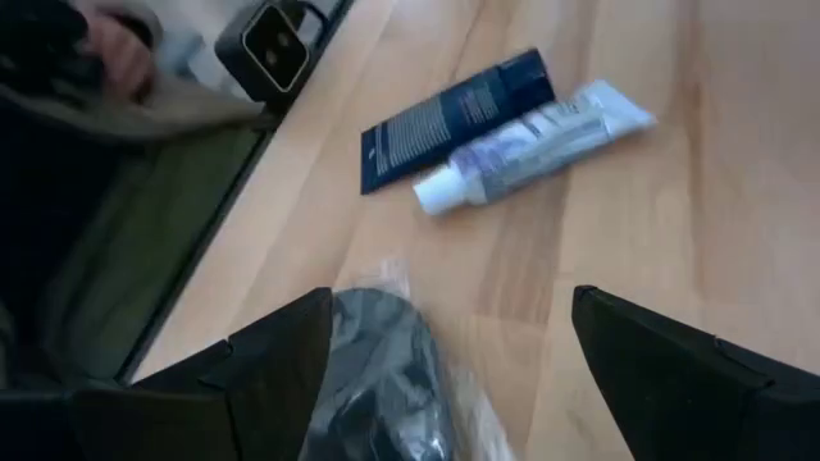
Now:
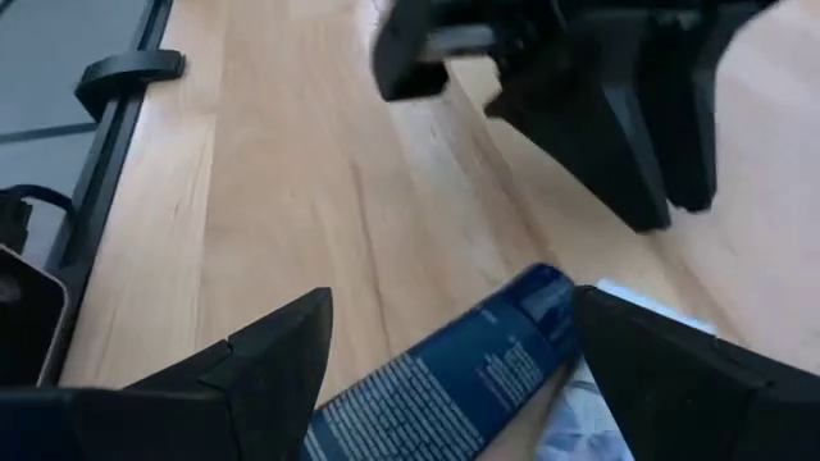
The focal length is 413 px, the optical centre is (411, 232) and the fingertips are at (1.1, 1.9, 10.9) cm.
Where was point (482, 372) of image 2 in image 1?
[462, 101]
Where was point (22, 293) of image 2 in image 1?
[289, 44]
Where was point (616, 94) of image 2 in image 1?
out of view
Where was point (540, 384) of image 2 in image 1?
[494, 118]
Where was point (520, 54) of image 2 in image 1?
out of view
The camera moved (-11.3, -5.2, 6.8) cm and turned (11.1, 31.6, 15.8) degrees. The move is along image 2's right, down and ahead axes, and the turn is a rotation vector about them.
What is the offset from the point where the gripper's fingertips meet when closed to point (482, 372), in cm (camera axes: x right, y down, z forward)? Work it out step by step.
Match in image 1: (462, 101)
Lens distortion: small
With the camera's turn undone = (462, 101) rotated by (-11.1, -31.6, -15.8) degrees = (197, 201)
Disparity in x = 197 − 482 = -285 px
Pixels from centre = 197 − 411 = -214 px
Depth = (focal length × move right − pixels from centre × move ahead) ÷ disparity = (413 × (-11.3) − (-214) × 6.8) ÷ (-285) = (-4666.9 − (-1455.2)) ÷ (-285) = -3211.7 ÷ (-285) = 11.3 cm
Right of the camera = (x − centre x) × depth ÷ focal length = (482 − 411) × 11.3 ÷ 413 = 1.9 cm
Down from the camera = (y − centre y) × depth ÷ focal length = (372 − 232) × 11.3 ÷ 413 = 3.8 cm
From the fingertips = (right, down, depth) − fingertips = (1.9, 3.8, 11.3) − (1.1, 1.9, 10.9) = (0.8, 1.9, 0.4) cm
Between the fingers? no
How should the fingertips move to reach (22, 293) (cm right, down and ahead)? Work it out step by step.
Match in image 1: (289, 44)
Lens distortion: small
With the camera's turn undone = (289, 44) rotated by (-11.1, -31.6, -15.8) degrees = (-85, 166)
Disparity in y = 166 − 293 = -127 px
Pixels from centre = 166 − 232 = -66 px
Depth = (focal length × move down − pixels from centre × move ahead) ÷ disparity = (413 × (-5.2) − (-66) × 6.8) ÷ (-127) = (-2147.6 − (-448.8)) ÷ (-127) = -1698.8 ÷ (-127) = 13.4 cm
Right of the camera ≈ -12.8 cm
Down from the camera ≈ 2.0 cm
From the fingertips = (right, down, depth) − fingertips = (-12.8, 2.0, 13.4) − (1.1, 1.9, 10.9) = (-13.9, 0.1, 2.5) cm
Between the fingers? no
